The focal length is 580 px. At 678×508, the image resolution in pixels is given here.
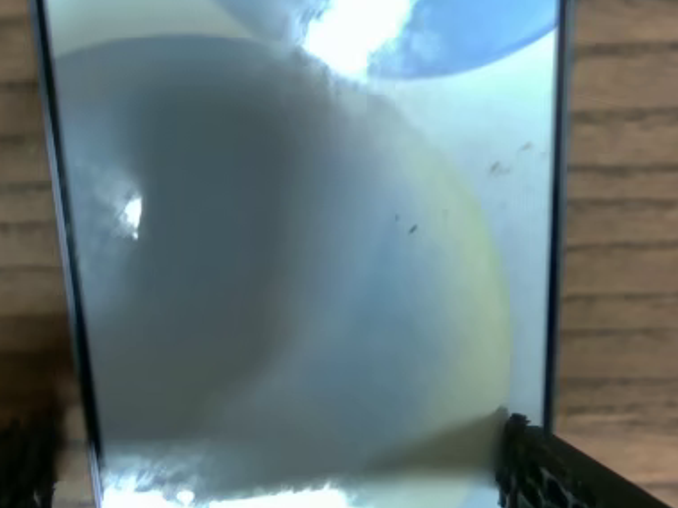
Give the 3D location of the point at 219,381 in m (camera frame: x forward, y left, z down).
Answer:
(0.091, 0.019, 0.020)

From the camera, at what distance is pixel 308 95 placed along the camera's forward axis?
0.08m

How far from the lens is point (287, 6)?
8.0 cm

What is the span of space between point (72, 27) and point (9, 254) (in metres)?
0.04

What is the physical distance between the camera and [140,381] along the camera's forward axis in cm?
8.9

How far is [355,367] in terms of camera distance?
9.4 centimetres

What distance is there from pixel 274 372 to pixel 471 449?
0.04 metres

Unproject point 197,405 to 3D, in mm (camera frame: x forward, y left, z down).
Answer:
(91, 23, 24)

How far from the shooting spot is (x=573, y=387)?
0.11 m

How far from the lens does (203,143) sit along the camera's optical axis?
82mm

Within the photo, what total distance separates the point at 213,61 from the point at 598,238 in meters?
0.07

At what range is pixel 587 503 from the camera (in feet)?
0.25

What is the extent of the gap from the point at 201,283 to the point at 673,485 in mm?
99

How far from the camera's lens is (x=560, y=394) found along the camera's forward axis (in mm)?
110

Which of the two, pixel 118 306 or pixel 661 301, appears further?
pixel 661 301

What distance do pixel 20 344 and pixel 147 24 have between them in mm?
54

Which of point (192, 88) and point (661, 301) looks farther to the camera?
point (661, 301)

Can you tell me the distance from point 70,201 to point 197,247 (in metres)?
0.02

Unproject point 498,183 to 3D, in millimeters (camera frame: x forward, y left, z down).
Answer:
(91, -24, -11)

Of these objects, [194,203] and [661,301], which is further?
[661,301]

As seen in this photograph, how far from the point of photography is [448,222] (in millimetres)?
91
